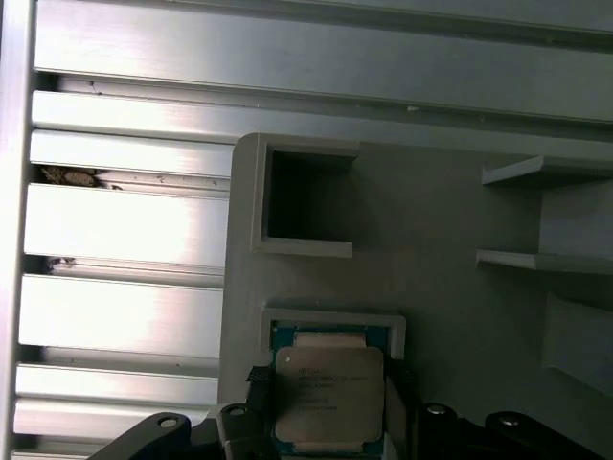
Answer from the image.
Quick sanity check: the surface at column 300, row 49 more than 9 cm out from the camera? Yes.
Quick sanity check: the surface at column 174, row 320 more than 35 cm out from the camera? No.
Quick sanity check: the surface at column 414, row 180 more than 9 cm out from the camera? Yes.
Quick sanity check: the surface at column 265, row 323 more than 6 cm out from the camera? Yes.
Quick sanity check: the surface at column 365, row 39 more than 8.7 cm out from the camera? Yes.
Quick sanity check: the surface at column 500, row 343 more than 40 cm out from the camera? No.
